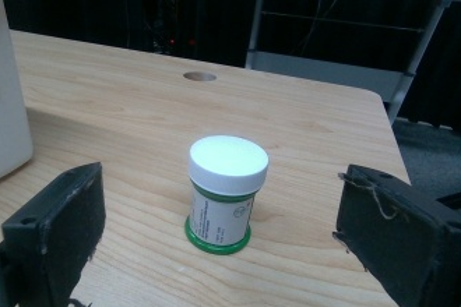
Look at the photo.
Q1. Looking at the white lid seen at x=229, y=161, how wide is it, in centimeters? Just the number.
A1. 3.9

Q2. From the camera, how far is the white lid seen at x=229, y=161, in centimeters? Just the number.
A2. 15.1

